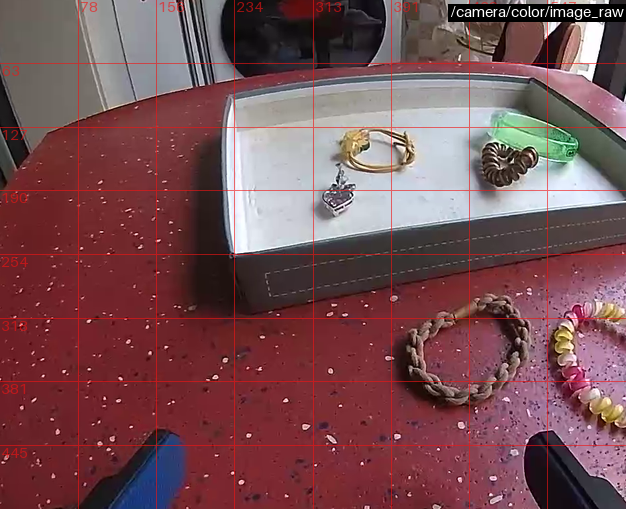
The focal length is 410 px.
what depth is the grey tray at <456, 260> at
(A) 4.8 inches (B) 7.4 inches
(B)
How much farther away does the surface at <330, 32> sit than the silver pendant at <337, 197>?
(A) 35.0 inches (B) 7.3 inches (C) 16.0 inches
(A)
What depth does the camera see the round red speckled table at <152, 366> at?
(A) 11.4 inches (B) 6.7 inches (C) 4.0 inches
(B)
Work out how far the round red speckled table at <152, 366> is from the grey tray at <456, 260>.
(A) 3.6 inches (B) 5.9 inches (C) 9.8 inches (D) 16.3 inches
(B)
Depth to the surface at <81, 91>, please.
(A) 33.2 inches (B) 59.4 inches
(A)
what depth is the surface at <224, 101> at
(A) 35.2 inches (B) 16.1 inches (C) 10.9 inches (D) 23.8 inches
(B)
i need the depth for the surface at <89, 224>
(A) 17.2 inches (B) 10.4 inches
(B)
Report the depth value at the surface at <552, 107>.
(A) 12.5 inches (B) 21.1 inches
(A)
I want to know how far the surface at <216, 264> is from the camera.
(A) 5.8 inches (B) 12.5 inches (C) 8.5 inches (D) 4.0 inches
(C)
